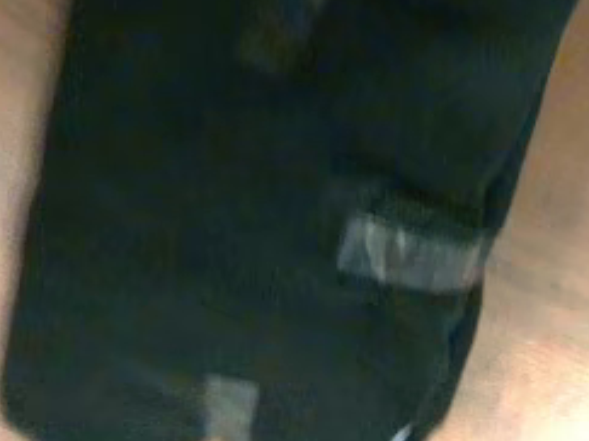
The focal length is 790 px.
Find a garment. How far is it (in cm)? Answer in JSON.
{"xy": [321, 3], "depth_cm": 19.1}
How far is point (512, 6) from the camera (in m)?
0.193
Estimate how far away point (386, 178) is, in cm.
19.5
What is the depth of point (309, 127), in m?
0.194
